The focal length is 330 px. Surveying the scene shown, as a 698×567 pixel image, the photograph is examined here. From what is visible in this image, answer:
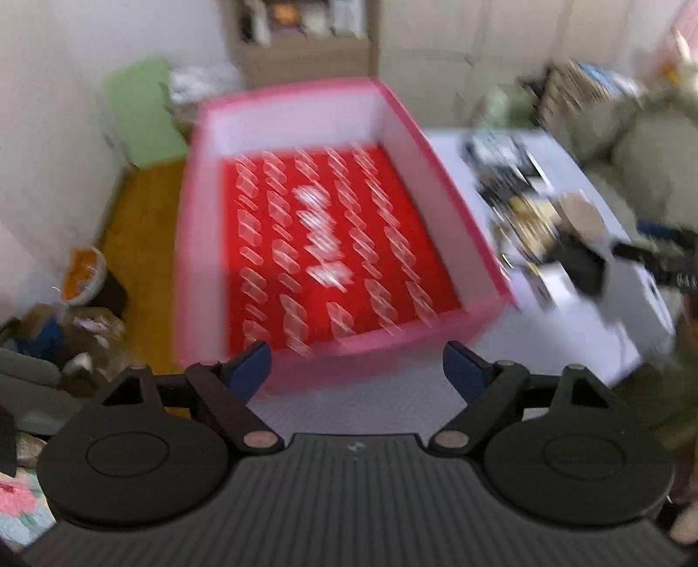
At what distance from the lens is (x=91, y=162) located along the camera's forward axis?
1072mm

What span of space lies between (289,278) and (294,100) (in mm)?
194

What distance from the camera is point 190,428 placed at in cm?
5.5

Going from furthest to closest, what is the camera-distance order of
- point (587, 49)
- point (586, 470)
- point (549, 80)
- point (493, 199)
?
point (587, 49) → point (549, 80) → point (493, 199) → point (586, 470)

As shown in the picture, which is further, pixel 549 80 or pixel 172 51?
pixel 172 51

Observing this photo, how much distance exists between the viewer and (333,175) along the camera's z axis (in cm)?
33.3

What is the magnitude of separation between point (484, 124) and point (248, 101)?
1.078m

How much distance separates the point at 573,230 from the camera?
0.319m

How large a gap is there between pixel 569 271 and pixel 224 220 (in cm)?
36.4

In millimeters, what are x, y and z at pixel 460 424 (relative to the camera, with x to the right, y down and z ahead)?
(24, 36, 63)

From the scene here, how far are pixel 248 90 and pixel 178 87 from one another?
0.300 metres

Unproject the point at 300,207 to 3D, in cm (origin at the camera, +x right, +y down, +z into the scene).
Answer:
(-5.1, -5.6, 30.9)

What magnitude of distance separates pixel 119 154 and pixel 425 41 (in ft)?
5.105

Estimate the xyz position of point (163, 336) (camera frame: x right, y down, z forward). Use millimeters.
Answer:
(-665, 251, 977)

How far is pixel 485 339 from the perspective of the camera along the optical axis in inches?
10.51

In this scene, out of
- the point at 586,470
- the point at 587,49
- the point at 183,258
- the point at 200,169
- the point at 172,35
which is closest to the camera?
the point at 586,470

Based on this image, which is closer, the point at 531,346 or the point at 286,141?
the point at 531,346

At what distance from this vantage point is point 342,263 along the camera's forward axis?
273 millimetres

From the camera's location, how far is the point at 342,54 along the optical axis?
0.959m

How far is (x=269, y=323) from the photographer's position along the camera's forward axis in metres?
0.243

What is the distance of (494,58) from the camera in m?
0.949

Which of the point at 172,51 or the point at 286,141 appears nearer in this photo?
the point at 286,141

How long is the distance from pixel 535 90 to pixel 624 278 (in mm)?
1046
